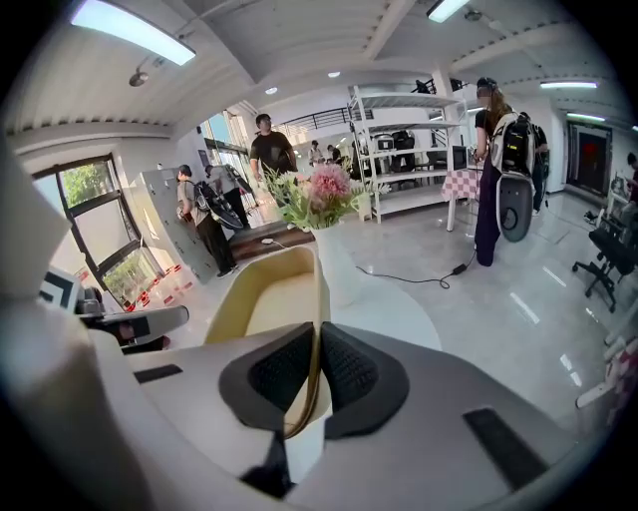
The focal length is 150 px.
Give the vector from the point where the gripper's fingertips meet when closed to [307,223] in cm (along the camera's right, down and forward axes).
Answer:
(-1.6, -10.5, 15.1)

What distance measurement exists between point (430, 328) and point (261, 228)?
3010mm

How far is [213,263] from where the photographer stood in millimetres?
2194

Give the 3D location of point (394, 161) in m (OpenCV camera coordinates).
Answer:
(1.410, -1.761, 2.468)

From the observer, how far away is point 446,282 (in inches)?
39.94

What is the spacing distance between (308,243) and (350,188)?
2.040 m

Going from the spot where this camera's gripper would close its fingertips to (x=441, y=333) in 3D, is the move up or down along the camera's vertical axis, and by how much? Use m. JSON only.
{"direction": "down", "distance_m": 0.459}

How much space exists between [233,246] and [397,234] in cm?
272.8

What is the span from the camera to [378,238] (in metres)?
1.860

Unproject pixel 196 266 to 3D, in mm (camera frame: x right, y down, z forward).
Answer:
(-1819, 210, 1837)

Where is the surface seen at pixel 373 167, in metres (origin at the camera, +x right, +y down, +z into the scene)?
(0.710, -1.160, 1.821)

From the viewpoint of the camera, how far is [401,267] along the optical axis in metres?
1.322

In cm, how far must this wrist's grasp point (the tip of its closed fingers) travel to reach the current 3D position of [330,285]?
20.9

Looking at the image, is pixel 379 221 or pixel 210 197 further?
pixel 379 221

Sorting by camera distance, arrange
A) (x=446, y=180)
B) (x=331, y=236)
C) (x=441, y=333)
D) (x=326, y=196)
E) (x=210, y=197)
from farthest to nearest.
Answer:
(x=210, y=197), (x=446, y=180), (x=441, y=333), (x=331, y=236), (x=326, y=196)

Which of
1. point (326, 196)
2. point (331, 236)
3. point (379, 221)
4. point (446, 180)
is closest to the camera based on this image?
point (326, 196)

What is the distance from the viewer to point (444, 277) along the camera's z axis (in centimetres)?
106.0

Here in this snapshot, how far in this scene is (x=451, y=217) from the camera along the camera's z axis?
4.715 feet

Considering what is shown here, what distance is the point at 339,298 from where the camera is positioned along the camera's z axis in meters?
0.327

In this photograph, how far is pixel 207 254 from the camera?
210.6 cm

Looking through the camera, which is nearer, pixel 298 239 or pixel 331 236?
pixel 331 236

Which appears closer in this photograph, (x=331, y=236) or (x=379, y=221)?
(x=331, y=236)

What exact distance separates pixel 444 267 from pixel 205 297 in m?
2.704

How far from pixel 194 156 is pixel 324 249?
413.4cm

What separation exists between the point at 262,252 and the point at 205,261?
3.082 ft

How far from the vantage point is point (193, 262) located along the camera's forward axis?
1.796m

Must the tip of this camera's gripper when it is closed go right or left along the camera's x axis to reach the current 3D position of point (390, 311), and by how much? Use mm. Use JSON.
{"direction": "right", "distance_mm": 156}
